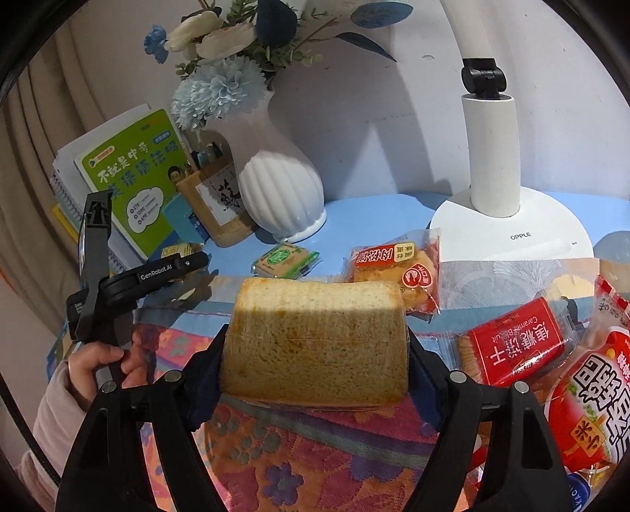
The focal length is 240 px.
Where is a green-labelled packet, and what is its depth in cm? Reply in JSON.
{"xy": [285, 260], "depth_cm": 23.2}
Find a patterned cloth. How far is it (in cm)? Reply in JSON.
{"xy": [275, 453], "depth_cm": 10.7}
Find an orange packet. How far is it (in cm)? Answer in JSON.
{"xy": [398, 271], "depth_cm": 14.9}
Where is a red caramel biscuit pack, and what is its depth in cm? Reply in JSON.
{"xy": [512, 343], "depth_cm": 8.5}
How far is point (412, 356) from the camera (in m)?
0.085
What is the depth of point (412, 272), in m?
0.135
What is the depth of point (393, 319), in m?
0.090
